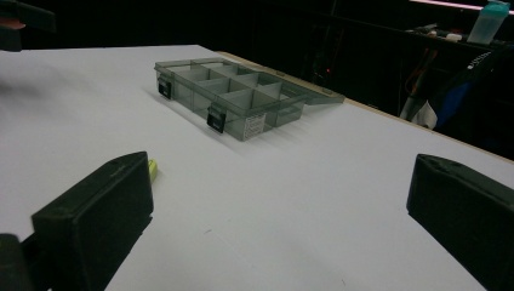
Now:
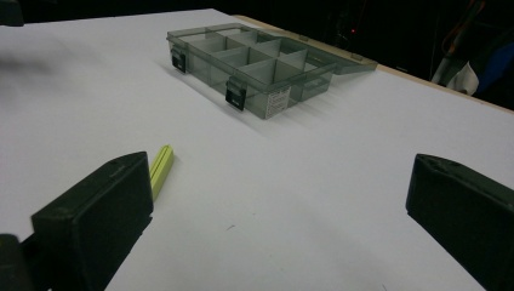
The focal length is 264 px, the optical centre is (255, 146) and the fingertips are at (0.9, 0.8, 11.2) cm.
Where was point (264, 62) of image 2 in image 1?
[243, 91]
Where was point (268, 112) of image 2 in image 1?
[245, 134]
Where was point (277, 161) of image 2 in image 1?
[252, 177]
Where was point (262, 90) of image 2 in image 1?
[240, 114]
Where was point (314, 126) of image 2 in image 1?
[287, 149]
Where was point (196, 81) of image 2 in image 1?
[180, 107]
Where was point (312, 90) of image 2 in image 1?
[284, 116]
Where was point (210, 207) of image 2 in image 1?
[189, 214]
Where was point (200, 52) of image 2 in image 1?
[185, 81]
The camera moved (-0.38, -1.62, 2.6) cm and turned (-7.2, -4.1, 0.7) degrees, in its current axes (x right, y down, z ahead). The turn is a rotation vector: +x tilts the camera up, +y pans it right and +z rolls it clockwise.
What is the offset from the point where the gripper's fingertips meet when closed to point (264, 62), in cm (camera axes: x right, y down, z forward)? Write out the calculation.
In image 1: (243, 91)
Lens distortion: small
Without the rotation = (243, 91) rotated by (7.2, 4.1, -0.7) degrees = (261, 55)
Parallax in y = 55 - 62 = -7 px, too small to triangulate
Estimated depth: about 30.6 cm
Right of the camera = (x - centre x) * depth / focal length = (264 - 255) * 30.6 / 264 = 1.0 cm
Down from the camera = (y - centre y) * depth / focal length = (62 - 146) * 30.6 / 264 = -9.7 cm
From the fingertips = (right, down, depth) - fingertips = (1.0, -9.7, 30.6) - (0.9, 0.8, 11.2) = (0.1, -10.5, 19.4) cm
Between the fingers? no
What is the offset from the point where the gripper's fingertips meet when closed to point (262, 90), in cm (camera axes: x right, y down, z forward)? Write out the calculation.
In image 1: (240, 114)
Lens distortion: small
Without the rotation = (240, 114) rotated by (7.2, 4.1, -0.7) degrees = (258, 80)
Parallax in y = 80 - 90 = -10 px
Pixels from centre = 80 - 146 = -66 px
Depth = (focal length * move down - pixels from centre * move ahead) / parallax = (264 * (-1.62) - (-66) * 2.6) / (-10) = (-427.68 - (-171.6)) / (-10) = -256.08 / (-10) = 25.6 cm
Right of the camera = (x - centre x) * depth / focal length = (262 - 255) * 25.6 / 264 = 0.7 cm
Down from the camera = (y - centre y) * depth / focal length = (90 - 146) * 25.6 / 264 = -5.4 cm
From the fingertips = (right, down, depth) - fingertips = (0.7, -5.4, 25.6) - (0.9, 0.8, 11.2) = (-0.2, -6.2, 14.4) cm
Between the fingers? no
